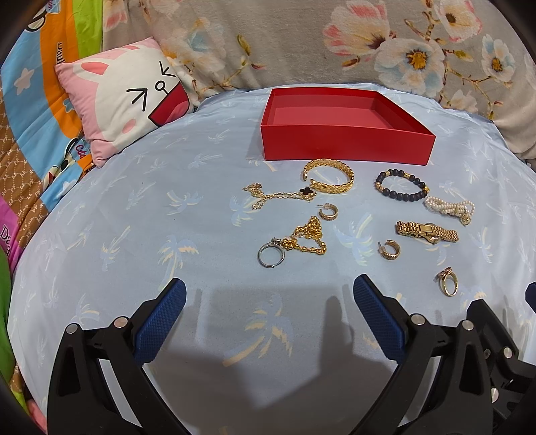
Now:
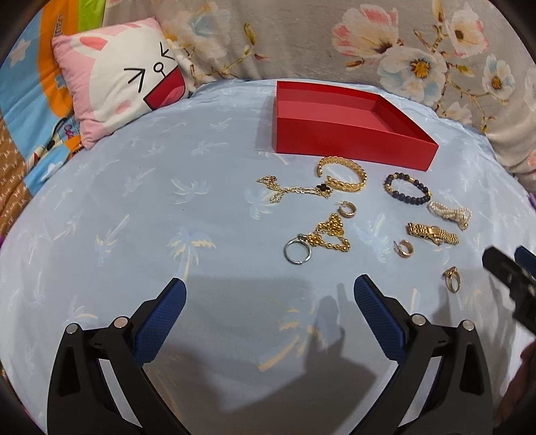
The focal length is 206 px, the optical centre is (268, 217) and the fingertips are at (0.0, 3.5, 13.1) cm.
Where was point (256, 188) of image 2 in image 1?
[241, 196]
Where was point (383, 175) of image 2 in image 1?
[374, 173]
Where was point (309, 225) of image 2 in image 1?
[287, 229]
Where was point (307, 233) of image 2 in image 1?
[283, 237]
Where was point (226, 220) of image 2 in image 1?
[210, 227]
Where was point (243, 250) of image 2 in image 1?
[221, 255]
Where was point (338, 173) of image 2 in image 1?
[325, 175]
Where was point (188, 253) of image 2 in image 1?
[174, 258]
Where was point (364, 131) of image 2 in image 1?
[356, 130]
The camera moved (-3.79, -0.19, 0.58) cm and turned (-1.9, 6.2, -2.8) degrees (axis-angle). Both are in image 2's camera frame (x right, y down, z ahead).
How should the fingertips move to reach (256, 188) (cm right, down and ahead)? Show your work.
Same point in image 1: (241, 196)
Lens distortion: small
With the camera's turn undone = (241, 196) rotated by (1.9, -6.2, 2.8) degrees = (219, 187)
Disparity in x = 219 - 256 = -37 px
Pixels from centre = 219 - 268 = -49 px
Depth = (focal length × move right - pixels from centre × move ahead) / disparity = (206 × (-3.79) - (-49) × 0.58) / (-37) = (-780.74 - (-28.42)) / (-37) = -752.32 / (-37) = 20.3 cm
Right of the camera = (x - centre x) × depth / focal length = (256 - 268) × 20.3 / 206 = -1.2 cm
Down from the camera = (y - centre y) × depth / focal length = (188 - 217) × 20.3 / 206 = -2.9 cm
Offset = (right, down, depth) - fingertips = (-1.2, -2.9, 20.3) - (0.0, 3.5, 13.1) = (-1.2, -6.4, 7.2) cm
Would closing now pinch that exact spot? no
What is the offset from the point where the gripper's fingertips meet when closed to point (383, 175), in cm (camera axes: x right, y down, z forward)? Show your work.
Same point in image 1: (374, 173)
Lens distortion: too large to triangulate
Estimated depth ≈ 22.9 cm
Right of the camera ≈ 14.6 cm
Down from the camera ≈ -5.3 cm
Offset = (right, down, depth) - fingertips = (14.6, -5.3, 22.9) - (0.0, 3.5, 13.1) = (14.6, -8.8, 9.8) cm
Would closing now pinch that exact spot? no
